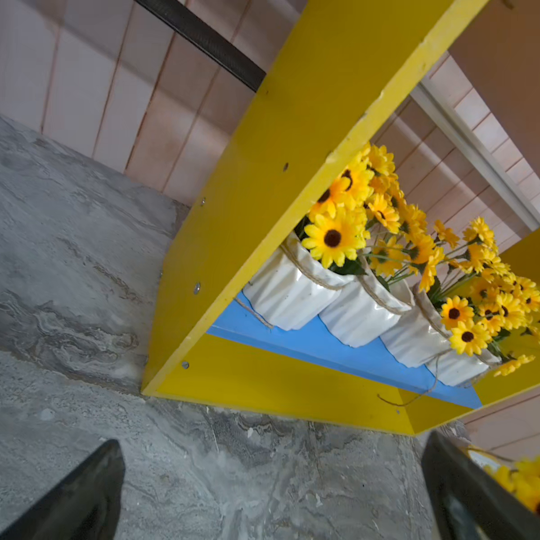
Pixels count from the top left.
The remaining forward travel before the fingers are even with the blue board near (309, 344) is 18.7 cm.
Compared with the fingertips, the blue board sits off to the side by 3.7 cm to the right.
